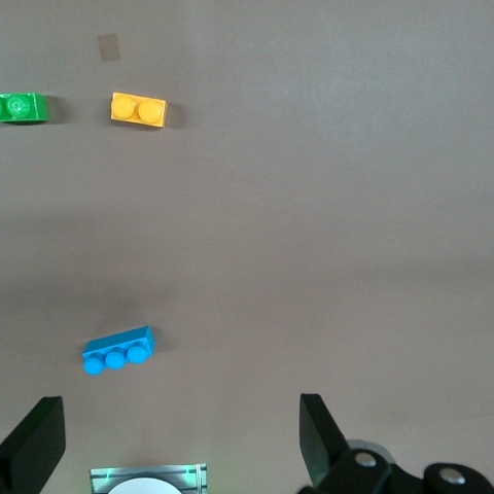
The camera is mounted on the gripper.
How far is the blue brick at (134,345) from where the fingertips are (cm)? Approximately 40.9 centimetres
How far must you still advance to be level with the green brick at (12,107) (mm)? Approximately 310 millimetres
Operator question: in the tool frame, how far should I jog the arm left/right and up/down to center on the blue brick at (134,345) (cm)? Left by 9.5 centimetres, down by 10.3 centimetres
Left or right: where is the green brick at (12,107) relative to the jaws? Left
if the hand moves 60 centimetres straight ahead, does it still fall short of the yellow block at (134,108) No
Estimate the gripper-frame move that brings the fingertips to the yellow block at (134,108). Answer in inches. Left by 3.1 inches, up by 8.1 inches, forward by 13.0 inches
